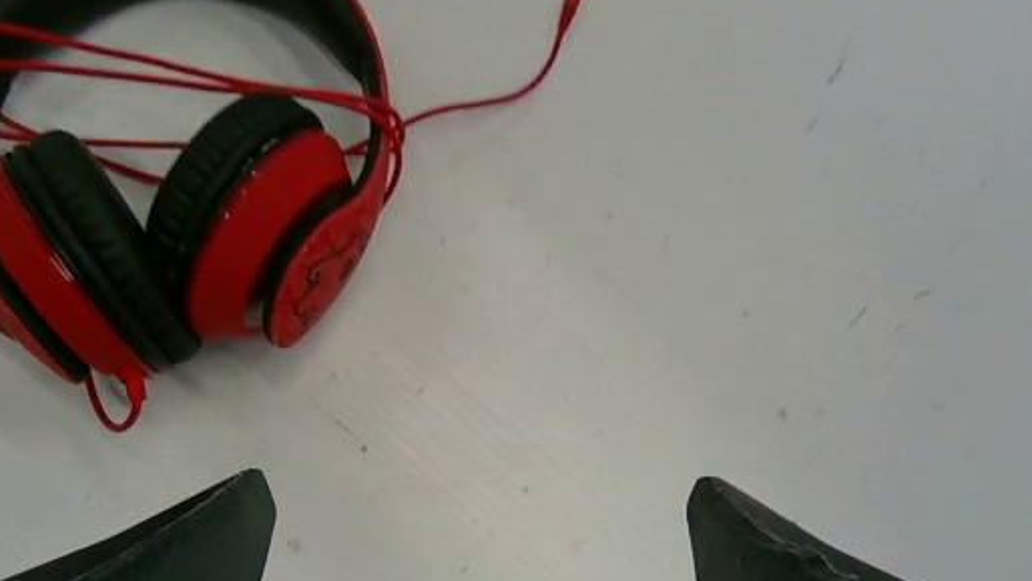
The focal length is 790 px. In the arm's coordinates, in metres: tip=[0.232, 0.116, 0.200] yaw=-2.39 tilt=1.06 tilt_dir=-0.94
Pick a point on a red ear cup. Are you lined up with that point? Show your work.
Red ear cup: at (260, 175)
Where the gripper would land, going straight down: (400, 514)
Offset right in the picture ≈ -0.054 m
Offset up in the picture ≈ 0.100 m
Picture right, in the arm's axes = (cos(yaw), sin(yaw)) = (cos(-2.39), sin(-2.39)) = (-0.731, -0.683)
Picture up, in the arm's axes = (-sin(yaw), cos(yaw)) = (0.683, -0.731)
Move = offset right · picture right + offset up · picture up = -0.054 · (-0.731, -0.683) + 0.100 · (0.683, -0.731) = (0.108, -0.036) m
New position = tip + move = (0.232, 0.116) + (0.108, -0.036) = (0.340, 0.080) m
Distance to move = √(0.108² + (-0.036)²) = 0.114 m
Lined up (within 0.02 m)? 0.114 ≥ 0.02, so no
